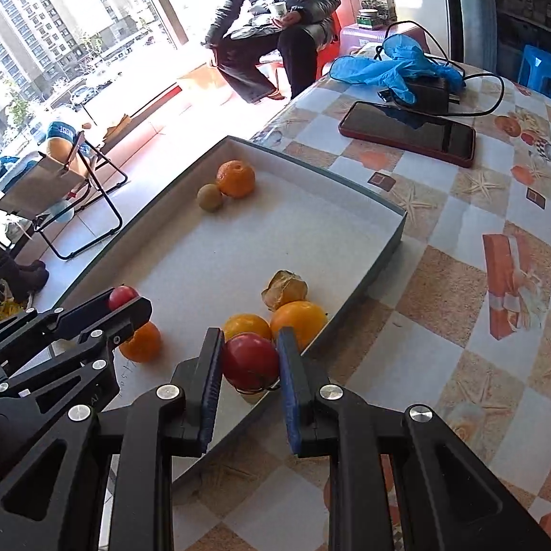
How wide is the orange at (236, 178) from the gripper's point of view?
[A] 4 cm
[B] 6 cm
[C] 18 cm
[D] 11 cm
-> [A] 4 cm
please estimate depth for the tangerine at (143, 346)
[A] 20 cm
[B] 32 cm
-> [A] 20 cm
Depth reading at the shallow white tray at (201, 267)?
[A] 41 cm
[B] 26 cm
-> [B] 26 cm
